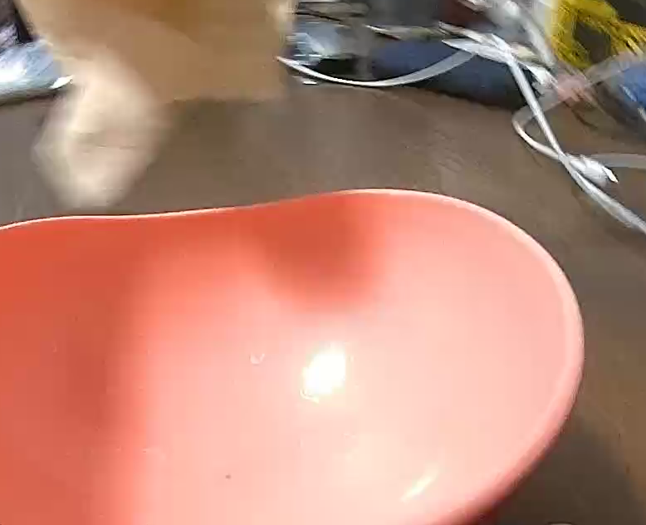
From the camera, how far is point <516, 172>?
approx. 358 mm

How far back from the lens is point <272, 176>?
approx. 352 mm

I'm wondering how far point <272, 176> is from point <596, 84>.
approx. 300 mm

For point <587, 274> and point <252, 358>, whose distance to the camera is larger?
point <587, 274>

